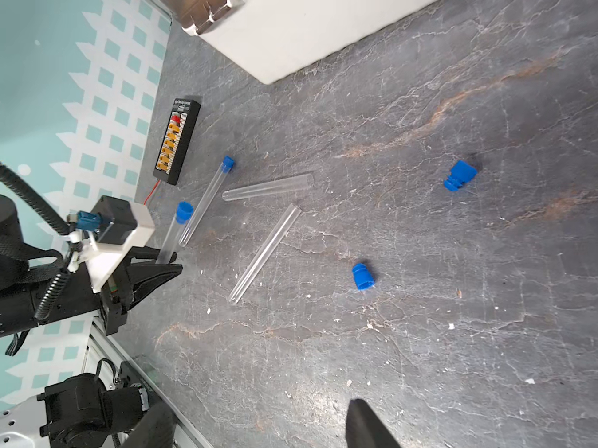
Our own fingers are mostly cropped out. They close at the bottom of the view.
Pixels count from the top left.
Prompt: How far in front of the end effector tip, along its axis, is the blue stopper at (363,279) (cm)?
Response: 17.7 cm.

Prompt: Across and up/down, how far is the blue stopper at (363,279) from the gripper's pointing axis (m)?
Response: 0.099 m to the right, 0.052 m down.

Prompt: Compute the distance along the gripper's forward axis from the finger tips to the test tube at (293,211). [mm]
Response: 282 mm.

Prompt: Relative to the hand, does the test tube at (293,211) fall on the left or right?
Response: Right.

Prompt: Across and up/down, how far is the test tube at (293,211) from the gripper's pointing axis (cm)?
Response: 4.3 cm to the right, 2.6 cm down.

